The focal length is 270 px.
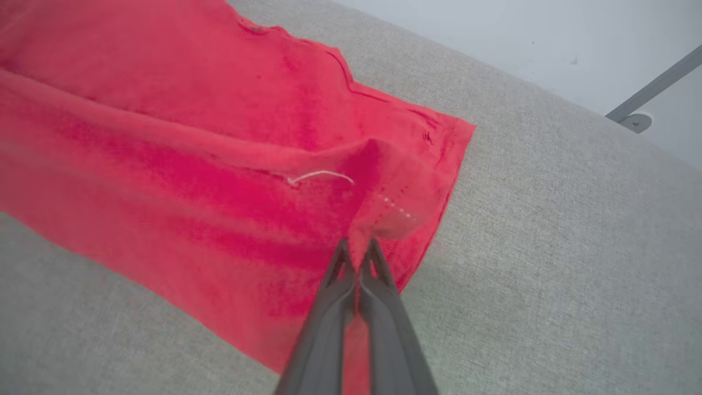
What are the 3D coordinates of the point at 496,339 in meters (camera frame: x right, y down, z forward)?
(0.092, 0.090, 0.169)

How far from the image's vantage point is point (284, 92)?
0.663ft

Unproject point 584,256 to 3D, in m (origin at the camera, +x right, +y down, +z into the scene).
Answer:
(0.175, 0.045, 0.198)

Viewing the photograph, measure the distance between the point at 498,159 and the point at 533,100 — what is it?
0.097 m

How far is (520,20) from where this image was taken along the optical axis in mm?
355

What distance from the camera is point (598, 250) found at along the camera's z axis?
0.202m

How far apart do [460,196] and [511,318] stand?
0.087m

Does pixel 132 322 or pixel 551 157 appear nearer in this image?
pixel 132 322

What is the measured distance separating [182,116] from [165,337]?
14.1cm

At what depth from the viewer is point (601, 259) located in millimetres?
199

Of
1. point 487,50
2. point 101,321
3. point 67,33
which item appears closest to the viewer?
point 101,321

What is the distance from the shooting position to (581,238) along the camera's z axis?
0.666 ft

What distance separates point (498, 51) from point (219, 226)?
0.449m

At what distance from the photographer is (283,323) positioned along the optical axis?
0.490 ft

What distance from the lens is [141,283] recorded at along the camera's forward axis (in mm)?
157

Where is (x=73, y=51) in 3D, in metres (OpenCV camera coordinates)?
(-0.209, -0.109, 0.192)

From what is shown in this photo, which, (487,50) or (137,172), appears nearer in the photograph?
(137,172)

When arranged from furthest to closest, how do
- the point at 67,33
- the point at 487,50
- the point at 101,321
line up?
the point at 487,50
the point at 67,33
the point at 101,321

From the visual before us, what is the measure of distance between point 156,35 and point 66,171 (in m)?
0.119

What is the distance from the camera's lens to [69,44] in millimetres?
194

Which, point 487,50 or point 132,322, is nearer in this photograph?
point 132,322

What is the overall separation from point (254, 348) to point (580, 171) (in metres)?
0.287

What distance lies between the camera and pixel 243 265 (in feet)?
0.521
